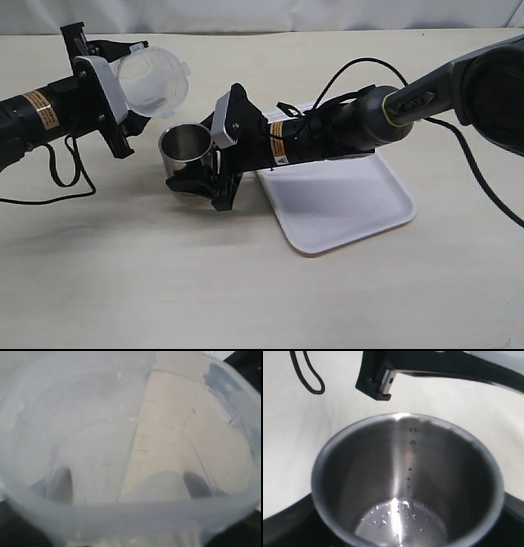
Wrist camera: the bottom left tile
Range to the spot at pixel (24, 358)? Approximately 40.2 cm.
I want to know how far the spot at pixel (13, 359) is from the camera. The camera is 40.2 cm from the spot at pixel (13, 359).
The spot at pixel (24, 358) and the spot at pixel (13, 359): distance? The distance is about 2.0 cm.
